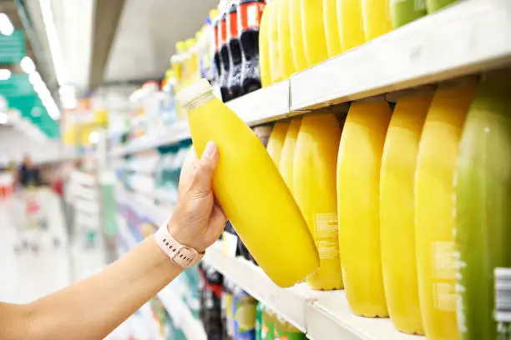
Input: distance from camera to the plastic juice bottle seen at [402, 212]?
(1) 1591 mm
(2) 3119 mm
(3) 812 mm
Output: 3
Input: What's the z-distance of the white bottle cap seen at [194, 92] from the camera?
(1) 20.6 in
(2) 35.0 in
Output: 2
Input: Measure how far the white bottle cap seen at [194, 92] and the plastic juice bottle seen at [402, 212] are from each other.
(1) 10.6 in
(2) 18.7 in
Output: 1
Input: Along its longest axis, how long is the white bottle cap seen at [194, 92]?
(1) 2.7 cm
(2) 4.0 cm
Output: 2
